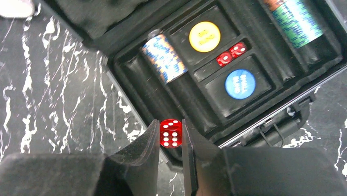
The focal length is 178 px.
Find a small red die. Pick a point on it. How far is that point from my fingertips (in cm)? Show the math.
Where the fingertips would meet: pixel (171, 122), depth ≈ 14.9 cm
Small red die: pixel (170, 133), depth ≈ 14.2 cm
Forward = object depth − fingertip depth = 14.2 − 14.9 = -0.7 cm
Right of the fingertips ≈ 0.0 cm
Down from the fingertips ≈ 0.8 cm
Total distance = √(forward² + right² + down²) = √((-0.7)² + 0.0² + 0.8²) = 1.1 cm
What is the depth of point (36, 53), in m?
0.317
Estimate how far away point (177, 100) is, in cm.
28.3
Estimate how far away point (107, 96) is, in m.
0.315
